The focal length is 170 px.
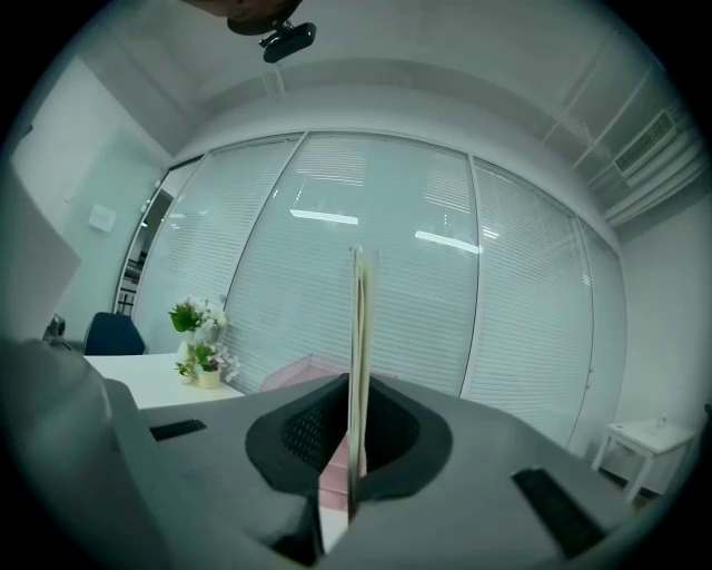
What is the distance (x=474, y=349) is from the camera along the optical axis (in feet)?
1.898

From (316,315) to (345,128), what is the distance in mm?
1306

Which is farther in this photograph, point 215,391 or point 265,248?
point 265,248

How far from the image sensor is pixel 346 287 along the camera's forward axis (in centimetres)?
67.8

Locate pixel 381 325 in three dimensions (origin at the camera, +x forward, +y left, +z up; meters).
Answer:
(0.632, -0.097, -0.158)

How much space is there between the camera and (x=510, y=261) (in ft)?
2.216

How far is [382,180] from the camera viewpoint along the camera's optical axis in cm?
81.9

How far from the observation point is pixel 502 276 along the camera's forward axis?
25.82 inches

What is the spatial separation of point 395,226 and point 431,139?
85.6 centimetres

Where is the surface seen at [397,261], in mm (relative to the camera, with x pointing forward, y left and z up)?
(696, -177, 101)

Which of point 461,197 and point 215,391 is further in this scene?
point 461,197

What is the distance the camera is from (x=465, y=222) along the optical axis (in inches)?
28.82

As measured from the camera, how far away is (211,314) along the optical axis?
569 millimetres

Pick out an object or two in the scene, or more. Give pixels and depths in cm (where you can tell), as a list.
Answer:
- pink organizer (297, 376): 45.6 cm
- notebook (359, 324)

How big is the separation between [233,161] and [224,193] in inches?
15.67

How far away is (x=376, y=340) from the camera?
61.9 cm

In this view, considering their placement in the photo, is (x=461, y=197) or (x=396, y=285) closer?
(x=396, y=285)

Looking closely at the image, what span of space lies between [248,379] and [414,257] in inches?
35.25
